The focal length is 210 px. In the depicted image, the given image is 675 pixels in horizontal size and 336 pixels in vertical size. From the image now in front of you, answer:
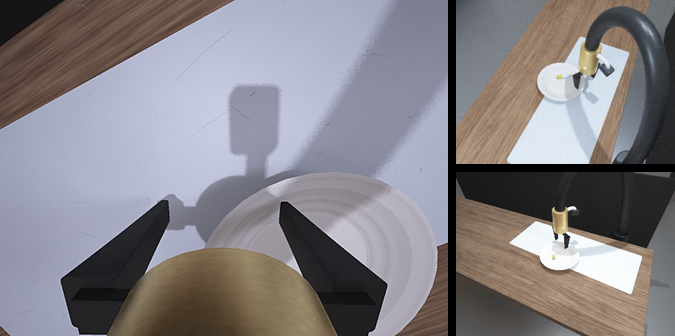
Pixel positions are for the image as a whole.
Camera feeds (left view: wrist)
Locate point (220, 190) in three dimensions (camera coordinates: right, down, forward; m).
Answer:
(-0.002, 0.017, 0.158)

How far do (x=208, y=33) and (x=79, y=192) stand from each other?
14.6 centimetres

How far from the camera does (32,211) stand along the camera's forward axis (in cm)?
16.2

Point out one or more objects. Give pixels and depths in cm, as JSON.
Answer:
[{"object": "plate", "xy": [352, 223], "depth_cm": 16.2}]

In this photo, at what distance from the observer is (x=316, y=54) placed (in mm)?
133

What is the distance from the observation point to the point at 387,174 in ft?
0.510

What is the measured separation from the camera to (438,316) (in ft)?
0.641

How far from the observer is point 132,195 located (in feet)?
0.522

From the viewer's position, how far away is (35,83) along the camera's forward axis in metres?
0.137

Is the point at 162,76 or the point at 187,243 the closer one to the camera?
the point at 162,76

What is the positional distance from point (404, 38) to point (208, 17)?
124 mm

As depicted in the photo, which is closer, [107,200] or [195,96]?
[195,96]

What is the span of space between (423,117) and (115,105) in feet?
0.697

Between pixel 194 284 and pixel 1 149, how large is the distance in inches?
7.40

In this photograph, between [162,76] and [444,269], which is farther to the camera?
[444,269]

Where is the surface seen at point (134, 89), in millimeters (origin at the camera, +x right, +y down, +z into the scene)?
(-60, -52, 138)

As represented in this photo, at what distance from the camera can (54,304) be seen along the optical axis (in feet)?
0.619

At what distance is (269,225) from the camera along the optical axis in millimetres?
162
